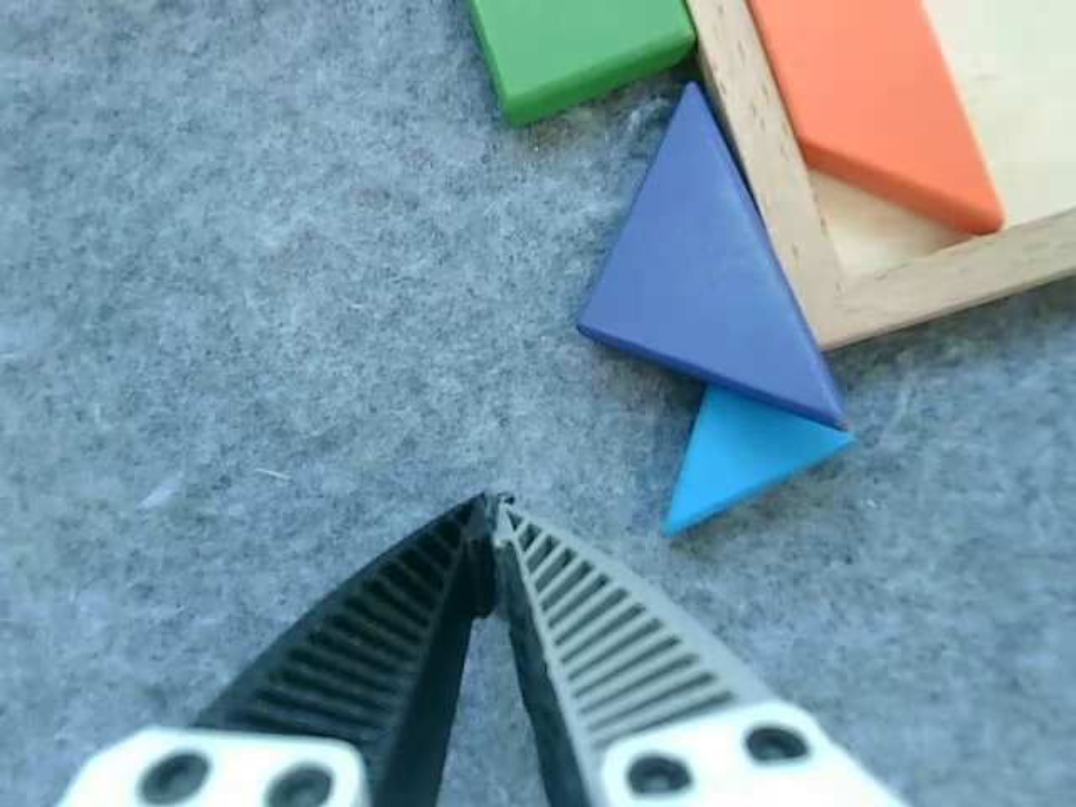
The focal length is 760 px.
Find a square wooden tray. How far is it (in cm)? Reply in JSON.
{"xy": [868, 276], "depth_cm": 12.1}
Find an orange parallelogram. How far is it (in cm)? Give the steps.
Position in the image: (871, 101)
Opposite edges: (800, 143), (952, 85)
Size in the image = √((952 − 800)² + (143 − 85)²) = 163 px
True size ≈ 2.5 cm
Distance from the camera = focal length × true size ÷ size in the image = 760 × 2.5 ÷ 163 = 11.7 cm
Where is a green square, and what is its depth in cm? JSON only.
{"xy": [559, 54], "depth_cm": 13.3}
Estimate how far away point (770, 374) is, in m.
0.113
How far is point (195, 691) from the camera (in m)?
0.143
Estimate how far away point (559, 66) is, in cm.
13.3
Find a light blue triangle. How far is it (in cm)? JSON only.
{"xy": [748, 444], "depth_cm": 12.2}
